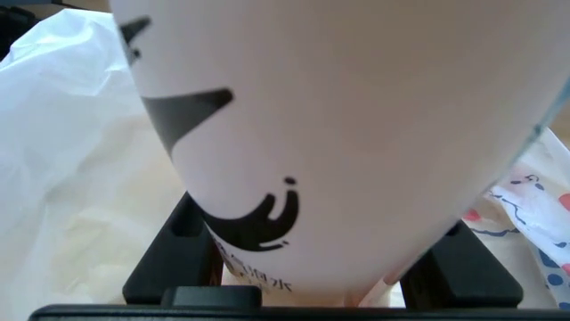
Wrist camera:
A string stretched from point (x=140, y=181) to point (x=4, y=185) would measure 0.072 meters.
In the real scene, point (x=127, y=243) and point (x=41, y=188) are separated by 0.060 meters, point to point.
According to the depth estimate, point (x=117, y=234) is 0.158 meters from the camera.
